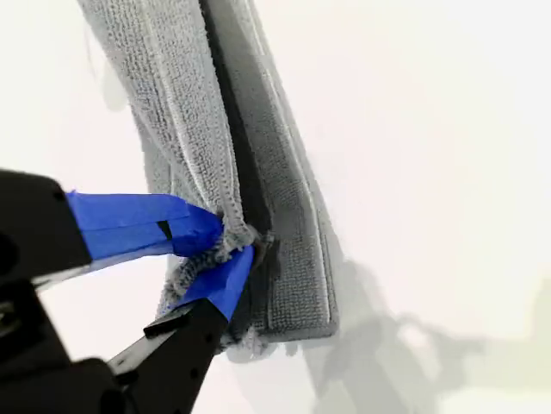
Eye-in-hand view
- the point at 337,103 depth beyond the point at 440,24: 26 mm
- the point at 374,97 distance from the point at 440,24: 32 mm
- the point at 468,139 ↔ the point at 388,238 distance: 45 mm
- range to the point at 468,139: 130 mm
